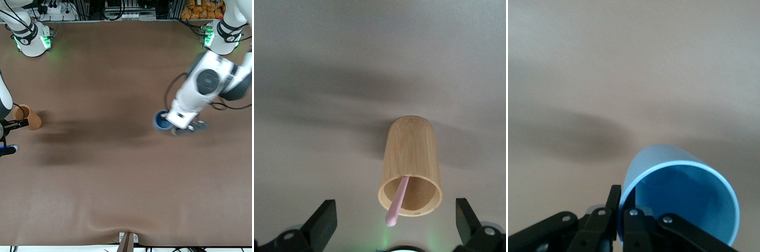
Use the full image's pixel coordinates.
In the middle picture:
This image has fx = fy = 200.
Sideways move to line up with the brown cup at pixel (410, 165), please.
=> Right: 0.01 meters
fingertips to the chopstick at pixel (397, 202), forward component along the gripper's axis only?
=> 0.04 meters
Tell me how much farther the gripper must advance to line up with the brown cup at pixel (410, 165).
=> 0.09 meters
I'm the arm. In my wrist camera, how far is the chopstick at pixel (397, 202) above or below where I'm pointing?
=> Down: 0.02 meters
